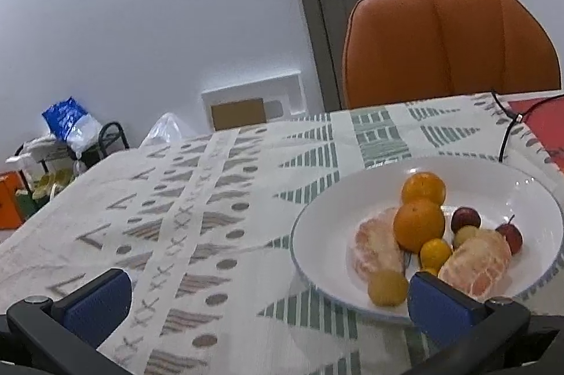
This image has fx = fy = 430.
width check, the orange @ x=421, y=220 vs 3 inches: is it wider
1. No
2. Yes
Answer: 1
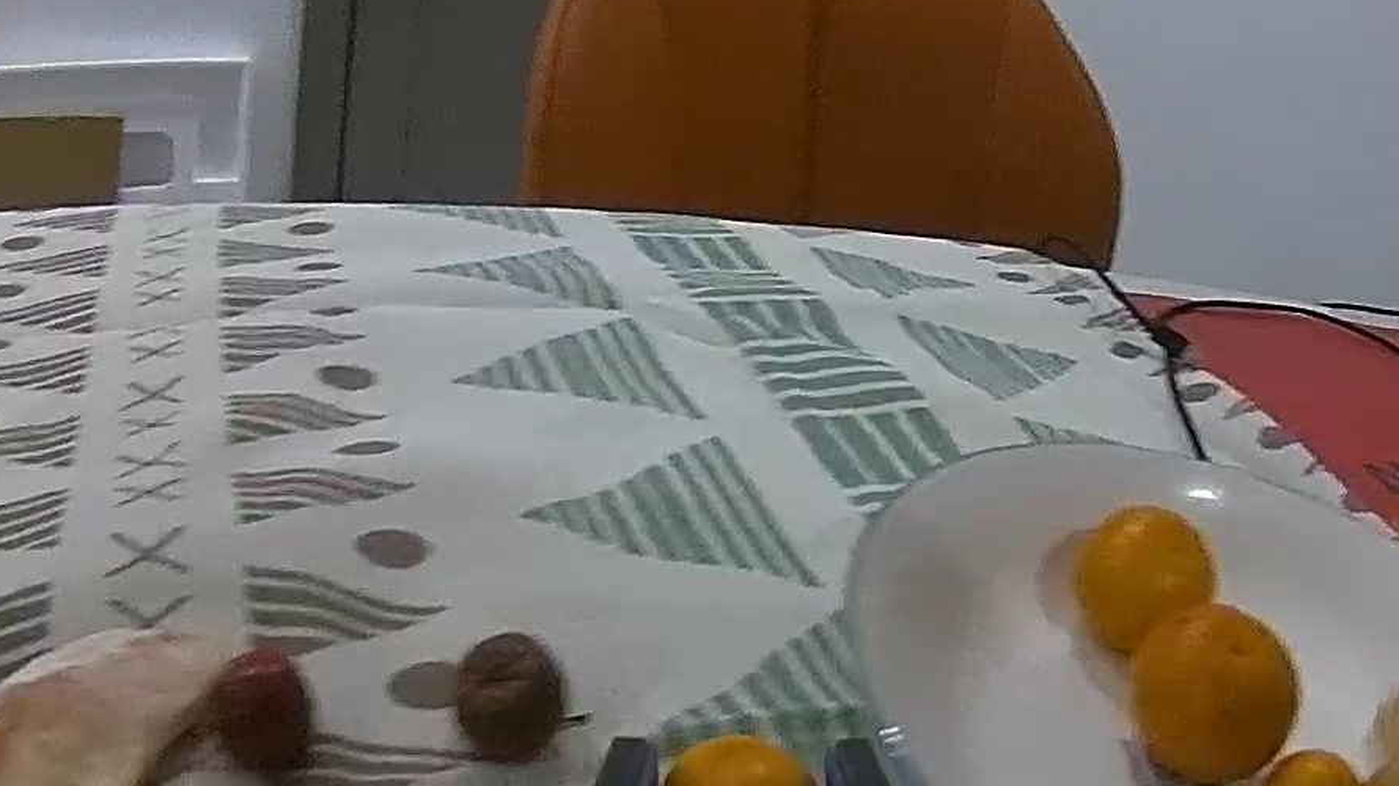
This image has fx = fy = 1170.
width check, the brown fruit @ x=510, y=692 vs 2 inches: is it wider
1. Yes
2. No
Answer: 2
